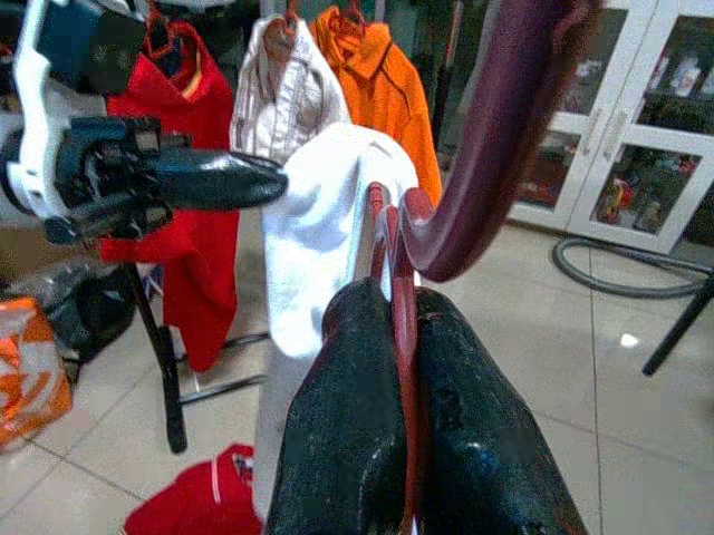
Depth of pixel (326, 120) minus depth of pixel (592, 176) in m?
-0.720
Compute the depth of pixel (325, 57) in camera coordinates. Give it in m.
0.853
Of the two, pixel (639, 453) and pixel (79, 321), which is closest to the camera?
pixel (639, 453)
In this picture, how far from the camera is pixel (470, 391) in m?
0.063
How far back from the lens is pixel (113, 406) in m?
1.108
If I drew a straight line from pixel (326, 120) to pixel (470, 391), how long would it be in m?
0.747
